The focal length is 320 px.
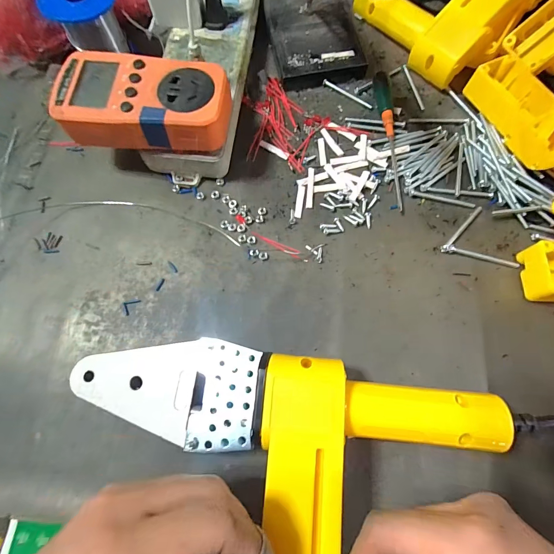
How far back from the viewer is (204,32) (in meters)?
0.30

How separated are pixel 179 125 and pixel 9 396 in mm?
232

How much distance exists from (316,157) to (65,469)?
0.31 metres

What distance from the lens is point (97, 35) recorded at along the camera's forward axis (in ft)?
0.98

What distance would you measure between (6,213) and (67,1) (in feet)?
0.62

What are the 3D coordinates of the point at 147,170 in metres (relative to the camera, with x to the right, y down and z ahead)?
(-0.117, -0.096, 0.286)

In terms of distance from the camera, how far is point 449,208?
0.927ft

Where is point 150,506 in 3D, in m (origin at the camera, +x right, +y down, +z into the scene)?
(-0.054, 0.097, 0.135)

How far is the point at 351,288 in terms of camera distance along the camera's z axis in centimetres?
25.9

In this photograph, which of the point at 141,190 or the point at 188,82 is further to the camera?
the point at 141,190

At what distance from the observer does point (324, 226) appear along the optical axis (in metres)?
0.27

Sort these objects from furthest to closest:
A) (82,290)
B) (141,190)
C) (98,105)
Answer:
(141,190)
(82,290)
(98,105)

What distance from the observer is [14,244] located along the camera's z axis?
0.884ft

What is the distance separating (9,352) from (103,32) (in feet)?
0.97

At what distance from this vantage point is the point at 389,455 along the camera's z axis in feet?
0.73

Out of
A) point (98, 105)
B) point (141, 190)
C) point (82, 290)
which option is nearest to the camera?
point (98, 105)

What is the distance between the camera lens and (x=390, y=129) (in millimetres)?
295

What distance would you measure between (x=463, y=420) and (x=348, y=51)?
33.8cm

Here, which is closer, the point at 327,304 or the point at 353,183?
the point at 327,304

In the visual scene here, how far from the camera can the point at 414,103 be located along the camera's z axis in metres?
0.32

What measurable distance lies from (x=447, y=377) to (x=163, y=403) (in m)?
0.20

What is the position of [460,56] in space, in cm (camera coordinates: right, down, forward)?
(16.6, -19.9, 28.8)

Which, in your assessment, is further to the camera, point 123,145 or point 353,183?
point 353,183
